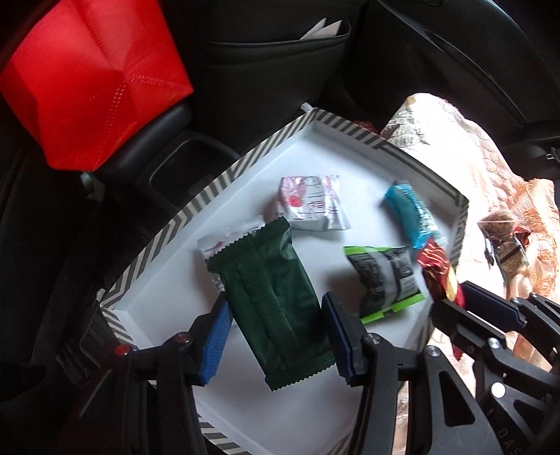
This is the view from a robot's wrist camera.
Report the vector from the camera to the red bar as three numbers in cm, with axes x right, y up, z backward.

(9.3, -1.7, -9.7)

